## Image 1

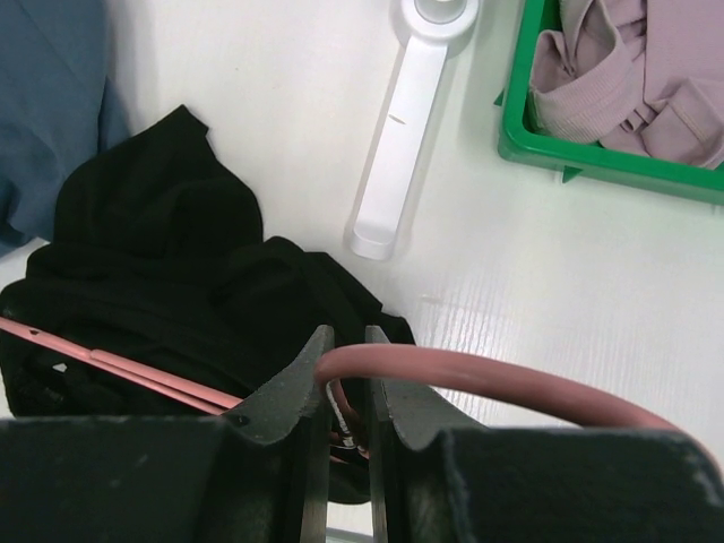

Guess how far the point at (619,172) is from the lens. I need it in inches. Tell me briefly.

The point at (619,172) is at a depth of 10.8 inches.

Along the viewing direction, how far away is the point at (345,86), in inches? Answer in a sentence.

The estimated depth of the point at (345,86) from the camera is 13.0 inches.

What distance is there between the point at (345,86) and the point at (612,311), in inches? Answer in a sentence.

The direct distance between the point at (345,86) and the point at (612,311) works out to 10.2 inches.

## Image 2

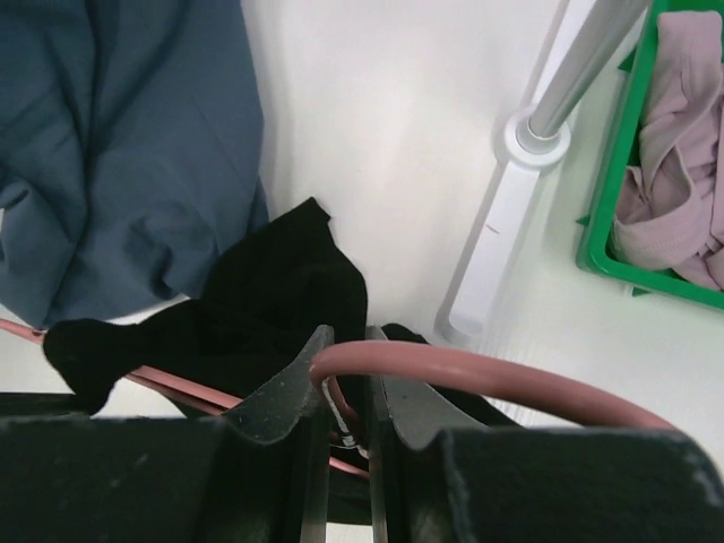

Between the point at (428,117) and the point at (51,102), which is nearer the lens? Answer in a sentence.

When the point at (51,102) and the point at (428,117) are compared by distance to the camera, the closer is the point at (51,102).

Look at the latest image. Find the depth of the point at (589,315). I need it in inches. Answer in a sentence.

The camera sees the point at (589,315) at a depth of 14.6 inches.

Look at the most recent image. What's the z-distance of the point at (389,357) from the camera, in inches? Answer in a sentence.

In camera coordinates, the point at (389,357) has a depth of 3.1 inches.

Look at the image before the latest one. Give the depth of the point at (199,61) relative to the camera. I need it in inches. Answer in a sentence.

The point at (199,61) lies at roughly 13.0 inches from the camera.

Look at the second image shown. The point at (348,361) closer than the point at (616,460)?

No.

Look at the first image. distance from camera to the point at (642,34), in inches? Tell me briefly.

The point at (642,34) is at a depth of 12.5 inches.

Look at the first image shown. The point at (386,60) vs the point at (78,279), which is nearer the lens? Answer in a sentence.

Out of the point at (386,60) and the point at (78,279), closest to the camera is the point at (78,279).

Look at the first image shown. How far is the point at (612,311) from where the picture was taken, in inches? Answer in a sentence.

The z-distance from the camera to the point at (612,311) is 12.7 inches.

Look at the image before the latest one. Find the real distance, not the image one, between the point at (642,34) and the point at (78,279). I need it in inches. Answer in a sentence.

Between the point at (642,34) and the point at (78,279), the distance is 16.3 inches.

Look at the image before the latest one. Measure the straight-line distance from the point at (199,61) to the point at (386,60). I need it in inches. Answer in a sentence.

The segment joining the point at (199,61) and the point at (386,60) has a length of 5.5 inches.

